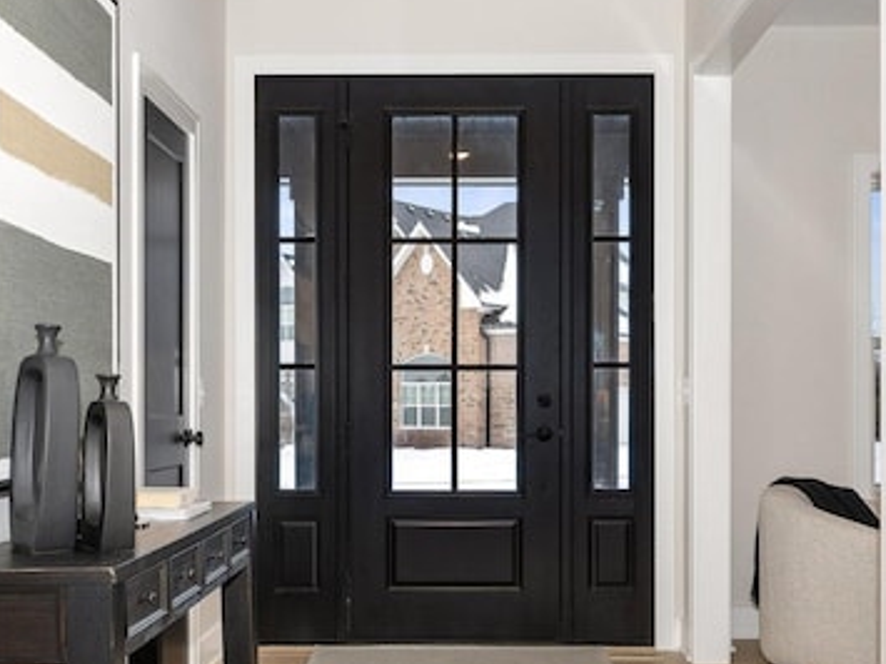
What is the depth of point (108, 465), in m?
2.514
